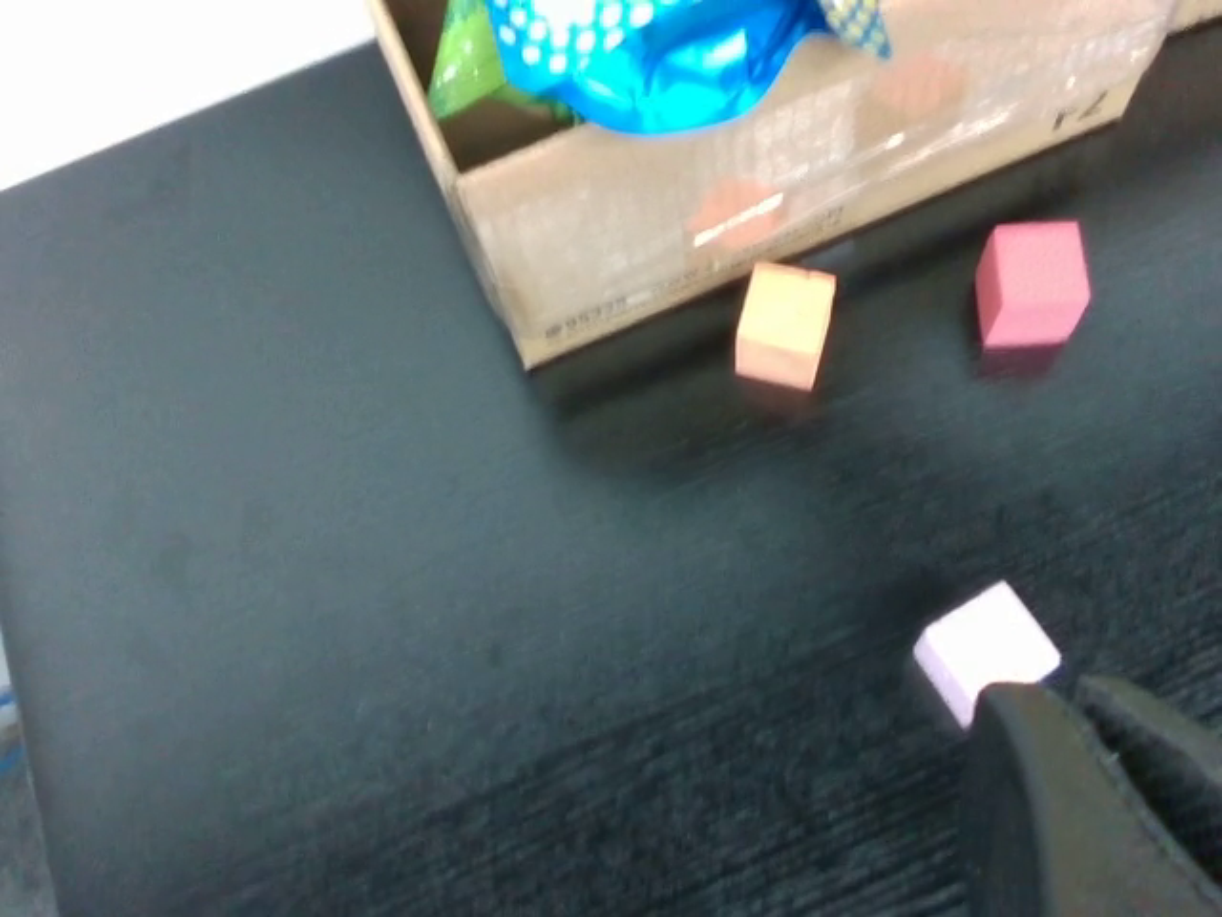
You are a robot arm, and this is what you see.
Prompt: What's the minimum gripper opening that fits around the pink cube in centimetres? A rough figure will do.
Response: ~5 centimetres

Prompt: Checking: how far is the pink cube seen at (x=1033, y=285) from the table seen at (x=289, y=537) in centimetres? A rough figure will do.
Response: ~35 centimetres

